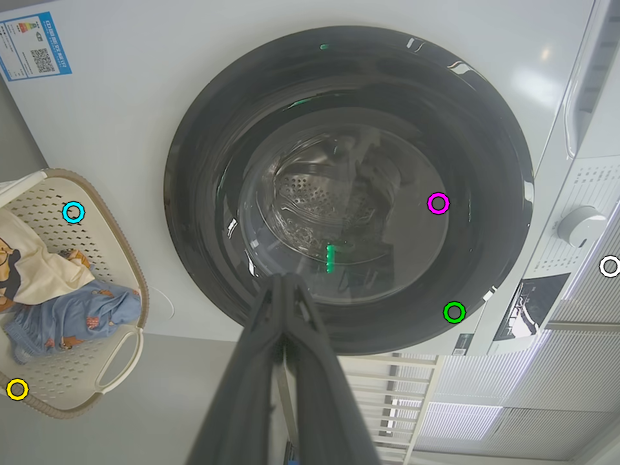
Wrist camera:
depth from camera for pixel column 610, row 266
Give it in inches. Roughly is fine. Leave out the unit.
59

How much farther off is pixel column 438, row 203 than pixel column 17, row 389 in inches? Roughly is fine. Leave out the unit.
5

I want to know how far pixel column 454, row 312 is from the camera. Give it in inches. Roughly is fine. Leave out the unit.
18

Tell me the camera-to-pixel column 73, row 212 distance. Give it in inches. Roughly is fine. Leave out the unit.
16

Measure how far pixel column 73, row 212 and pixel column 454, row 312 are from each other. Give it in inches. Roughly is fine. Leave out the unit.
21

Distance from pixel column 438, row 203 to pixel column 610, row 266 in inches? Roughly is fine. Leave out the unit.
64

